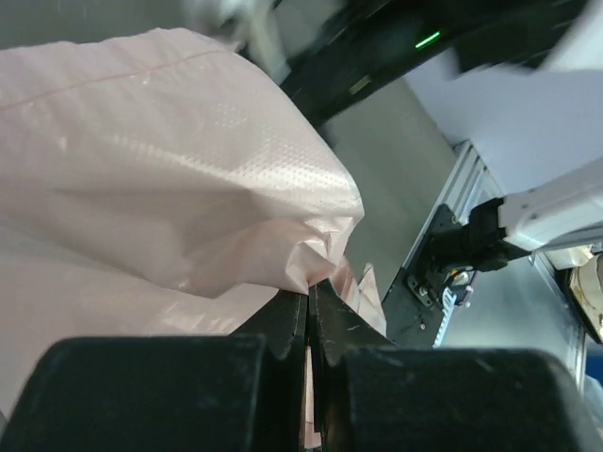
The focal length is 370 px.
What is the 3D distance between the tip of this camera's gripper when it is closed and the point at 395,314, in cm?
40.4

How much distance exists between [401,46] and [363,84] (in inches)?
1.43

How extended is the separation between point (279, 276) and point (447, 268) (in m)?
0.529

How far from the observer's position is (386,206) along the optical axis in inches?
22.46

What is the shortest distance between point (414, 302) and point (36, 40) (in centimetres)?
53.8

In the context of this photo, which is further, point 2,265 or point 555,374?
point 2,265

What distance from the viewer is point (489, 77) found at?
685 mm

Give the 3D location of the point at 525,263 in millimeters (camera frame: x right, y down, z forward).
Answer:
(481, 80, 802)

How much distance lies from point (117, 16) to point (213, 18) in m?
0.223

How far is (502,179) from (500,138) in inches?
3.98

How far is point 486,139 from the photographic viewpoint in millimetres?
767

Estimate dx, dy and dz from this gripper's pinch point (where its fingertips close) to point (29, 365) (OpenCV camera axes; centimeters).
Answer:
(-20.7, 8.5, 12.2)

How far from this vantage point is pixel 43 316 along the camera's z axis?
28.2 cm

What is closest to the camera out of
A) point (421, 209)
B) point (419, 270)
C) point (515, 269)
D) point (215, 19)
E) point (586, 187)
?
point (215, 19)

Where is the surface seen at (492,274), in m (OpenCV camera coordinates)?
(0.359, 0.093, 0.707)

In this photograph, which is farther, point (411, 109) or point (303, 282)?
point (411, 109)

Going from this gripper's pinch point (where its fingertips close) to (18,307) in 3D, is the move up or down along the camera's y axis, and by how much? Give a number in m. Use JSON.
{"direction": "down", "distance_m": 0.042}

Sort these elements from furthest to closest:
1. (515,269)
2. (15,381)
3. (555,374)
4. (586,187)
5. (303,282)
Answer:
(515,269) > (586,187) > (15,381) > (303,282) > (555,374)

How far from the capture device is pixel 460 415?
0.098 feet

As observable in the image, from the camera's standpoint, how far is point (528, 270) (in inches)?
31.60

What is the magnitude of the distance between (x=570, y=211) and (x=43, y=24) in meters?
0.567

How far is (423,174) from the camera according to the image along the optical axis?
65.5cm

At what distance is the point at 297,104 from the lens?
0.273m

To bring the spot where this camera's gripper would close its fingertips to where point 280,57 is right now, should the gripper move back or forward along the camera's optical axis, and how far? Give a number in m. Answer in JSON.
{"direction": "forward", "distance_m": 0.115}

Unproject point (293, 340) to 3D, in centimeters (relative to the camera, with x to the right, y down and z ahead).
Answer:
(-0.3, 2.3, 7.6)

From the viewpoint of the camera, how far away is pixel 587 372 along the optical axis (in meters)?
0.882

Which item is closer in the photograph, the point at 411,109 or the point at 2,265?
the point at 2,265
